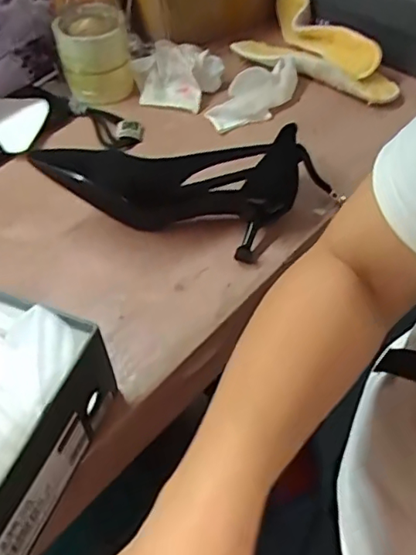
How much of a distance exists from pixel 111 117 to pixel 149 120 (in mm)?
46

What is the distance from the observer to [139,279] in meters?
0.530

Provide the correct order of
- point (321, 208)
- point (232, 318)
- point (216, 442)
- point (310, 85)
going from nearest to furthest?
1. point (216, 442)
2. point (232, 318)
3. point (321, 208)
4. point (310, 85)

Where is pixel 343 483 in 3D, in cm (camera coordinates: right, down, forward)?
(10.4, 15.7, 43.8)

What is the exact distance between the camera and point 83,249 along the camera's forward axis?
552 mm

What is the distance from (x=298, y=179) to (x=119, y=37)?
0.981ft

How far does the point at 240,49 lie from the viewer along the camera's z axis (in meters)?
0.752

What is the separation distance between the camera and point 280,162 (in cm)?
54.4

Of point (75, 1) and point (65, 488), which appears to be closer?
point (65, 488)

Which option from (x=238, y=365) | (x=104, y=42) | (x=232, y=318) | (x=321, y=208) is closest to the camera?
(x=238, y=365)

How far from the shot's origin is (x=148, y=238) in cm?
55.9

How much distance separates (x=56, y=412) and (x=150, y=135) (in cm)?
40.9

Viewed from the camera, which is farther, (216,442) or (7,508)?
(7,508)

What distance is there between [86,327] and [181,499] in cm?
17.3

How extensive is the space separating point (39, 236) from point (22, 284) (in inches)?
2.84

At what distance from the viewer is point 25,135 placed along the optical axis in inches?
27.19

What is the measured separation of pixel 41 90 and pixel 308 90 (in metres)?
0.339

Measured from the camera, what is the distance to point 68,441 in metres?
0.390

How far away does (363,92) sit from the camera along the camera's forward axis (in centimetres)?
68.5

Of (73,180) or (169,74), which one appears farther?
(169,74)

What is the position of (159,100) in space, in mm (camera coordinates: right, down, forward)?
(-60, -219, 692)

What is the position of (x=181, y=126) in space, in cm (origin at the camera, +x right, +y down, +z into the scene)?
(-3.3, -18.7, 69.4)

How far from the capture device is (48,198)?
0.616 meters
